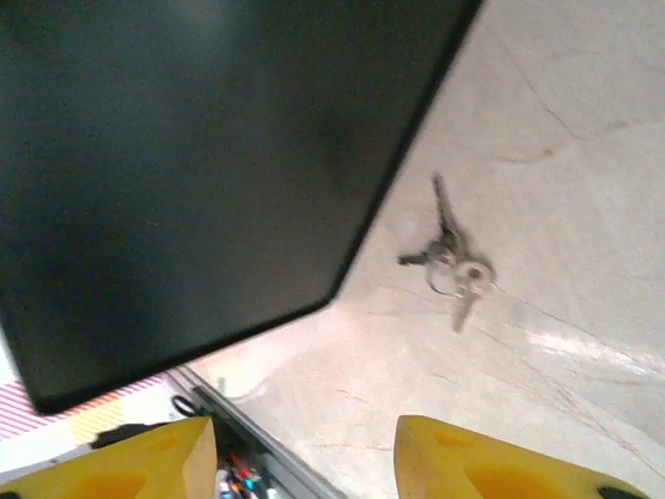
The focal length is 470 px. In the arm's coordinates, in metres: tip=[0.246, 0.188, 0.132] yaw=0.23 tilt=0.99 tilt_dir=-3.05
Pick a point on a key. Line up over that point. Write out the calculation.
Key: pixel (449, 262)
Going straight down, the gripper lands at: (610, 295)
Offset right in the image ≈ -0.067 m
Offset up in the image ≈ -0.008 m (measured parallel to the ground, though from here the point appears above the landing spot)
Image right, in the arm's axes = (cos(yaw), sin(yaw)) = (cos(0.23), sin(0.23)) = (0.974, 0.228)
Image up, in the arm's axes = (-sin(yaw), cos(yaw)) = (-0.228, 0.974)
Move = offset right · image right + offset up · image up = -0.067 · (0.974, 0.228) + (-0.008) · (-0.228, 0.974) = (-0.063, -0.023) m
Goal = tip + move = (0.246, 0.188) + (-0.063, -0.023) = (0.183, 0.165) m
Distance to move = √((-0.063)² + (-0.023)²) = 0.067 m
Lined up before moving (within 0.02 m)? 0.067 ≥ 0.02, so no
